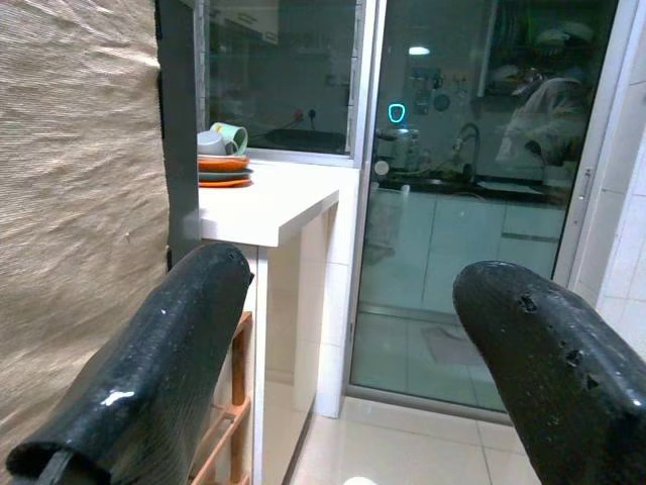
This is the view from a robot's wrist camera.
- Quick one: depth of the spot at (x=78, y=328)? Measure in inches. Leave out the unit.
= 13.7
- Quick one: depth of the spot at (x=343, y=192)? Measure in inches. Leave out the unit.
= 42.0
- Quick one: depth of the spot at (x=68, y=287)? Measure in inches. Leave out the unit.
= 13.1
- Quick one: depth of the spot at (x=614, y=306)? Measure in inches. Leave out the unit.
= 38.7
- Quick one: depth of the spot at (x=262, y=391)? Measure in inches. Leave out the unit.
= 29.4
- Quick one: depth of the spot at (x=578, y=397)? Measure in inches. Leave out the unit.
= 2.5
